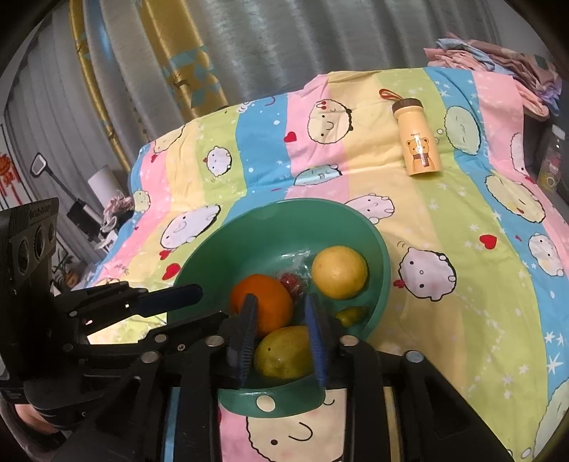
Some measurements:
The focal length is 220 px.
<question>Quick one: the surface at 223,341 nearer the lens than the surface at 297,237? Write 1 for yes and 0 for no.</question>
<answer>1</answer>
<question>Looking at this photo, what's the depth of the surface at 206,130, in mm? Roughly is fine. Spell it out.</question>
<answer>Four hundred seventy-six millimetres</answer>
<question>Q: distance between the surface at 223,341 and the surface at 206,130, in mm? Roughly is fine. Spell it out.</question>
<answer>Five hundred forty millimetres</answer>
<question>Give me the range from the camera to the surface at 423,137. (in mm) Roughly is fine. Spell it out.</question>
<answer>Two hundred seventy-eight millimetres</answer>
